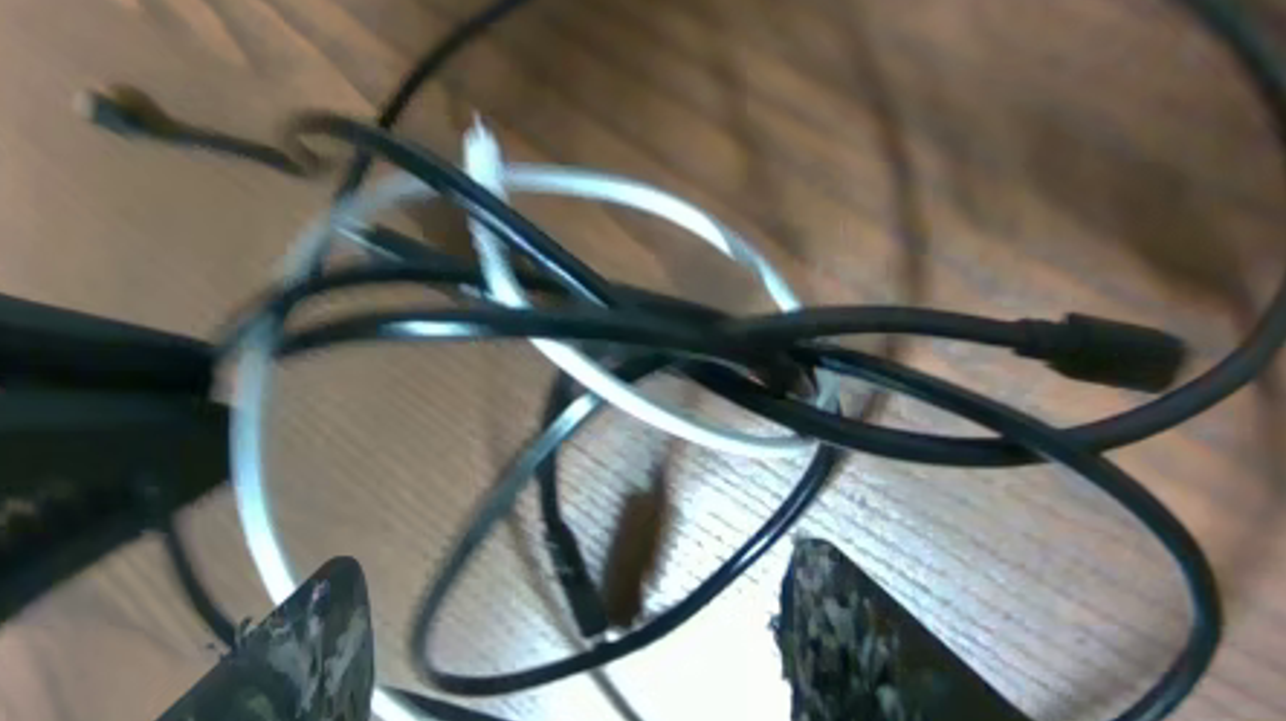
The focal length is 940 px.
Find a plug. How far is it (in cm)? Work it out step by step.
Pixel: (1099, 351)
Endpoints: (1026, 337), (1179, 366)
Size in pixels = sqrt((1179 - 1026)^2 + (366 - 337)^2) = 156 px
True size: about 2.7 cm
Depth = focal length * true size / size in pixels = 940 * 2.7 / 156 = 16.3 cm
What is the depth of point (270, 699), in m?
0.073
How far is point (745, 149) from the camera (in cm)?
21.7
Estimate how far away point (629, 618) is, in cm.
22.6
